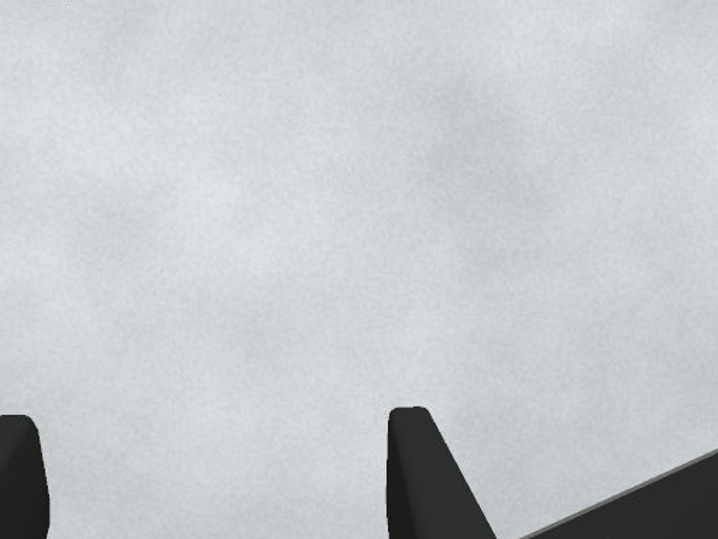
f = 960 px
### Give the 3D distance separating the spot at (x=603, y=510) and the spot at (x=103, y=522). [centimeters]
93.8cm

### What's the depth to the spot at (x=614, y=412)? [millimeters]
185mm

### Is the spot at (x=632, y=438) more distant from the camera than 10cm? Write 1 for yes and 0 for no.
1

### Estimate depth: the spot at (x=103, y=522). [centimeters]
17.1cm

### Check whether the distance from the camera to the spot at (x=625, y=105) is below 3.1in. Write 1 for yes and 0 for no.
0

